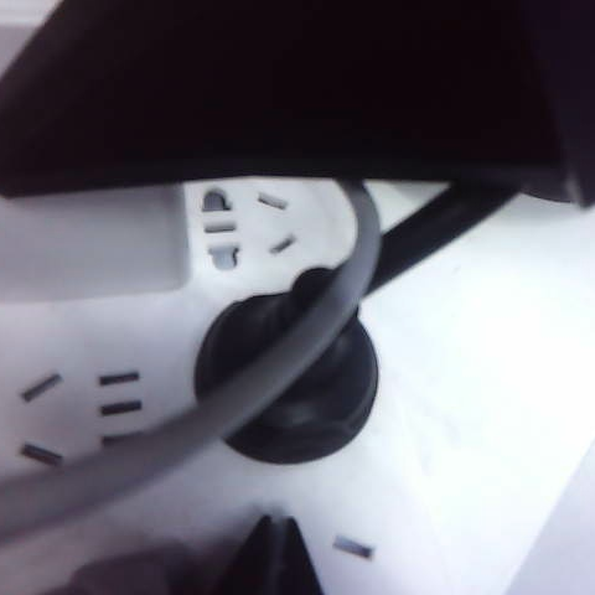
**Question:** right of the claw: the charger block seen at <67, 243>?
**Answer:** No

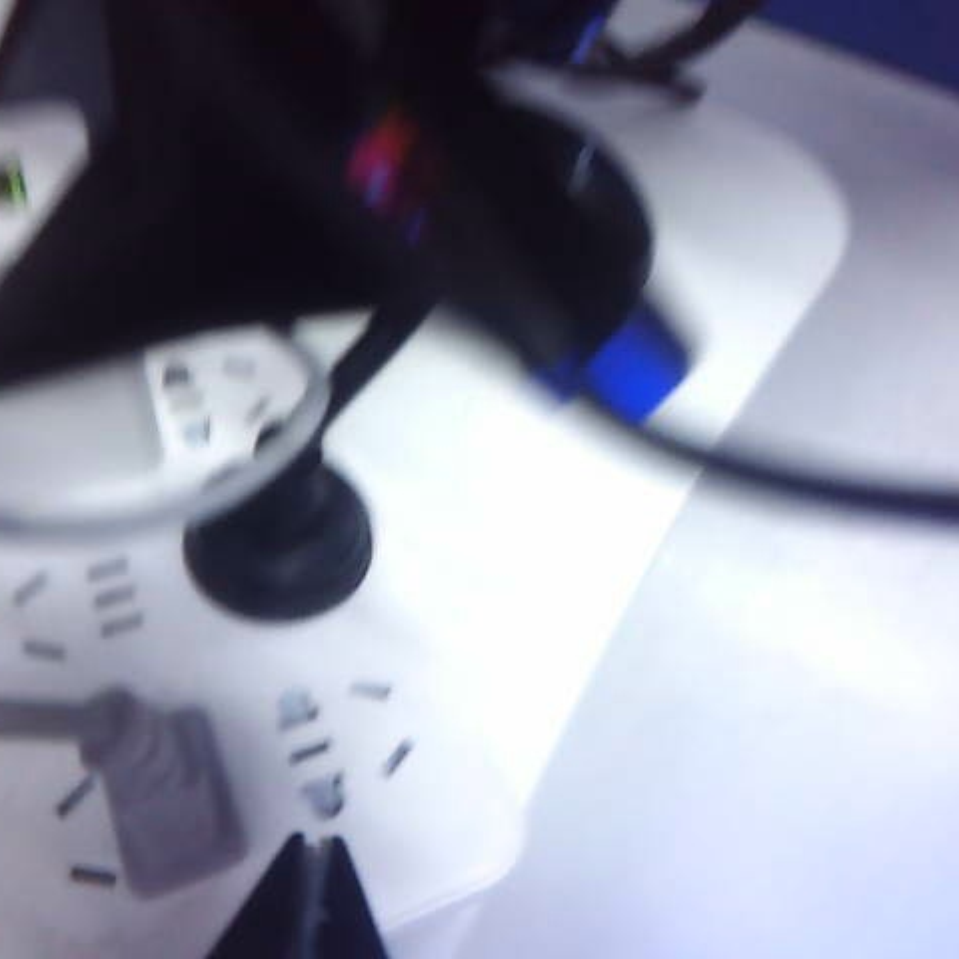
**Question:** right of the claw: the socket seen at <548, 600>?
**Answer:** Yes

